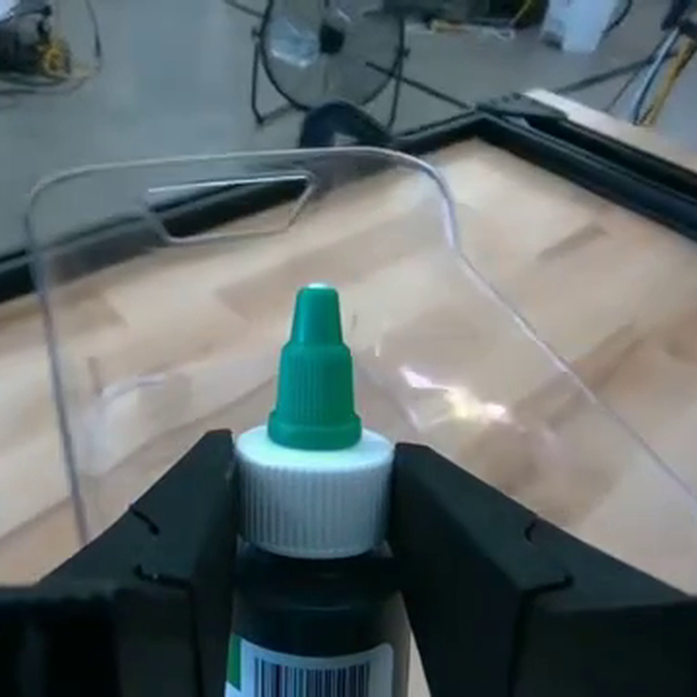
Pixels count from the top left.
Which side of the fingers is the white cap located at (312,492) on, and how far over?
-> 0.3 centimetres to the left.
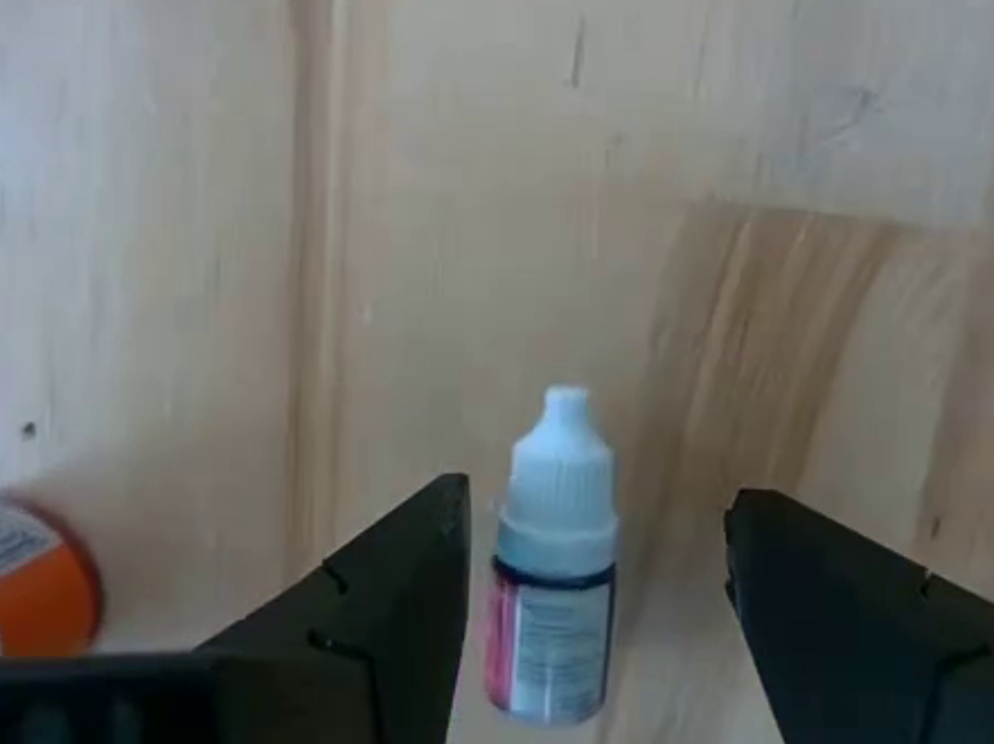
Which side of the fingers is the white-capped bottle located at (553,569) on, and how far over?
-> 0.8 centimetres to the left.
